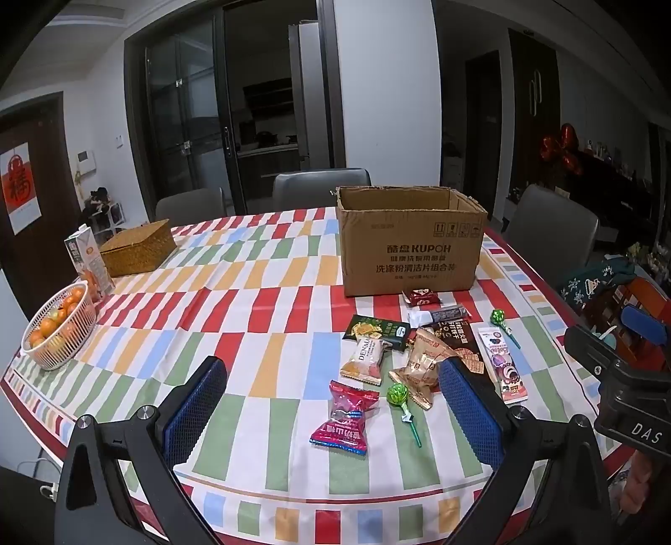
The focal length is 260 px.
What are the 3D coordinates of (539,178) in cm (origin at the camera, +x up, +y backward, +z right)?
(111.5, -186.8, 215.6)

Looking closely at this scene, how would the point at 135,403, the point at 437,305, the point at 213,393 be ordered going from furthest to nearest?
1. the point at 437,305
2. the point at 135,403
3. the point at 213,393

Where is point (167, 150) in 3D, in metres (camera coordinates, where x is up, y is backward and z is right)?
(1.002, -1.430, -1.227)

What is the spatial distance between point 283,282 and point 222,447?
315mm

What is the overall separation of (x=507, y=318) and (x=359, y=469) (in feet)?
1.064

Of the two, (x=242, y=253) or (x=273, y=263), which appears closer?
(x=273, y=263)

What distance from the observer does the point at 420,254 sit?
374 millimetres

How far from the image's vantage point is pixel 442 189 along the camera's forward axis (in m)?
0.447

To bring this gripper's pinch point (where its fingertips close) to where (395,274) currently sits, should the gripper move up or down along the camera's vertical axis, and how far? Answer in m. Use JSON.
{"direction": "up", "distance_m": 0.051}

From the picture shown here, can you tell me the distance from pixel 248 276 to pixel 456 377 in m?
0.472

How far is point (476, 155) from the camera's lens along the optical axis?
2.676m

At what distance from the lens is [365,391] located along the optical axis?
251 millimetres

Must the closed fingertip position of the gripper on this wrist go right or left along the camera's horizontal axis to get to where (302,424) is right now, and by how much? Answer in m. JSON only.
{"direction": "left", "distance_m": 0.032}

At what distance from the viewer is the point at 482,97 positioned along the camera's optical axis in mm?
2116

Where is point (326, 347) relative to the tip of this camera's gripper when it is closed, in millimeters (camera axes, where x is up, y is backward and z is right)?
(-50, -211, -8)

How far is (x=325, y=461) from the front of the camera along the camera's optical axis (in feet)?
0.698

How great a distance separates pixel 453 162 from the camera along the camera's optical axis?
3022 mm

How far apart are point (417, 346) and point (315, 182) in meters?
0.779

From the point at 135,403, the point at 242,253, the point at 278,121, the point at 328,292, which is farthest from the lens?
the point at 278,121

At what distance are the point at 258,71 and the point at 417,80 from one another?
2658mm

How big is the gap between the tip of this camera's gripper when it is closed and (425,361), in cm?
16.8

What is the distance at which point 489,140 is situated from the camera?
2.263 meters

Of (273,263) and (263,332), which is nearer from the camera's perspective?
(263,332)

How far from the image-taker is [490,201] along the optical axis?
2.531 meters

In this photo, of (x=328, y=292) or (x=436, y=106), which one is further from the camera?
(x=436, y=106)

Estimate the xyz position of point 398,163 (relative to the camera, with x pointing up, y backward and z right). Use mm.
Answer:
(733, -1391, 397)

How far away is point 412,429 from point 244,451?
0.180 meters
